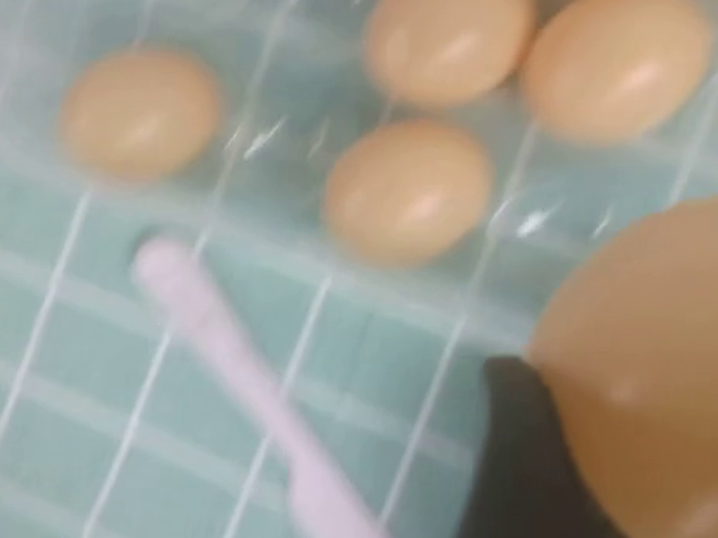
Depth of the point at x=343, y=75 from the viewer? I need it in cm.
Approximately 32.3 centimeters.
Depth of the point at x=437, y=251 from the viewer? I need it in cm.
Approximately 29.8 centimeters.
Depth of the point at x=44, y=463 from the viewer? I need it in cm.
Approximately 35.0 centimeters.
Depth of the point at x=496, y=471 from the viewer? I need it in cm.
Approximately 8.6 centimeters.
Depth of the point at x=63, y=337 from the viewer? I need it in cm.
Approximately 34.8 centimeters.
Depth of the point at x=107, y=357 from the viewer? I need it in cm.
Approximately 34.4 centimeters.
